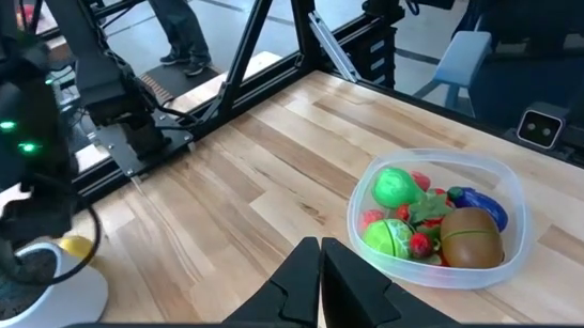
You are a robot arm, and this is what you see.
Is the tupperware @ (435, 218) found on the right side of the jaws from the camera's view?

yep

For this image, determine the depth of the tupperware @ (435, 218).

36 centimeters

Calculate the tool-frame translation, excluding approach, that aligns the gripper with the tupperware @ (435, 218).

right 14 centimeters, down 9 centimeters

